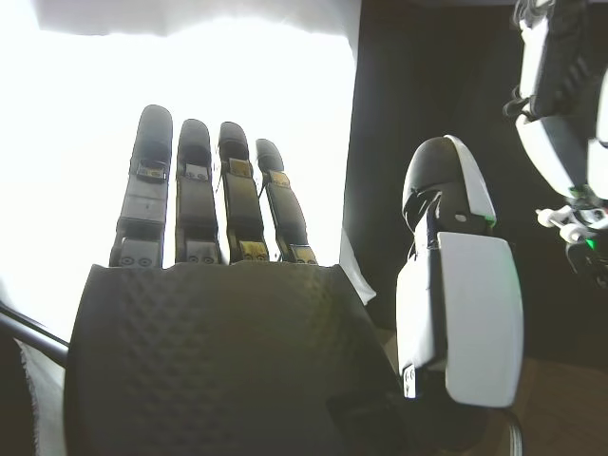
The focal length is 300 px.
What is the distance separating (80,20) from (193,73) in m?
0.125

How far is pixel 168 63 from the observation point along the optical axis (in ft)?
1.165

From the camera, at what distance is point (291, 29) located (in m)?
0.455

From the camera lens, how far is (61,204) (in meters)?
0.329

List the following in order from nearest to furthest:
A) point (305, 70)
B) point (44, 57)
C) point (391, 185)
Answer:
point (44, 57)
point (305, 70)
point (391, 185)

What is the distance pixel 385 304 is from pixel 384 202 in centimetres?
31.5

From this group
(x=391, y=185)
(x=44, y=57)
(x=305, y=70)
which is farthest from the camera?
(x=391, y=185)

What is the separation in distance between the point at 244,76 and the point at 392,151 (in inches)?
13.97

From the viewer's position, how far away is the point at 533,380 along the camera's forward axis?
95.6cm

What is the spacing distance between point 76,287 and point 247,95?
346 mm

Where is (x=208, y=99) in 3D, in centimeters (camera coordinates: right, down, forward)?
(-13.4, -18.7, 40.3)

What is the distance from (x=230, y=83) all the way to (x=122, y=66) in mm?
138

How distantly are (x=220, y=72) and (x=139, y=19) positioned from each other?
110mm

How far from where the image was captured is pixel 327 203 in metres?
0.671

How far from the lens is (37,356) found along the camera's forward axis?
0.350 metres

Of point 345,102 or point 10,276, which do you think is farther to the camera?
point 345,102

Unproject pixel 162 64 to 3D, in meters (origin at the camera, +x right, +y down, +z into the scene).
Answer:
(-0.173, -0.207, 0.351)

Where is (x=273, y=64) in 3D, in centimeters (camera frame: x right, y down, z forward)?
(-5.2, -26.4, 45.4)

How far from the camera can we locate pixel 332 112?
0.581 meters

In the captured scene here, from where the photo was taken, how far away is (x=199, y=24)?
1.199ft

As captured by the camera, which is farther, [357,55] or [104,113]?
[357,55]

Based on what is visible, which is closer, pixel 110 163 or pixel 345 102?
pixel 110 163

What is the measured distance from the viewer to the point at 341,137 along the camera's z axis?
62.9 cm
